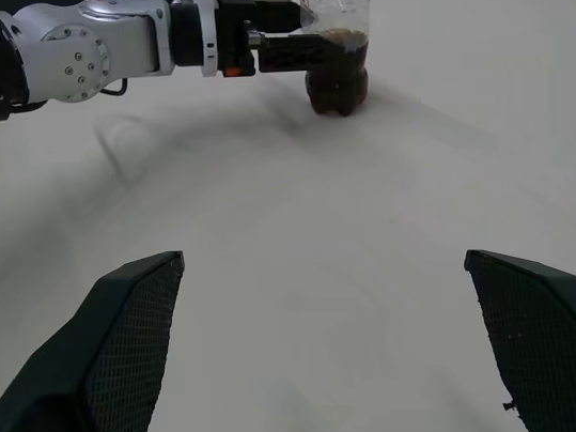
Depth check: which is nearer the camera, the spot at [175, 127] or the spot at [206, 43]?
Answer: the spot at [206, 43]
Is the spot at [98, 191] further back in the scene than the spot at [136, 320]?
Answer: yes
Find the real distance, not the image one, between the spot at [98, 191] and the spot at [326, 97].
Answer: ~22 cm
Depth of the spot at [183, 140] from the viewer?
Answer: ~40 cm
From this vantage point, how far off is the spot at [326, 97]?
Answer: ~39 cm
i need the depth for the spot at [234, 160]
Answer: ~37 cm
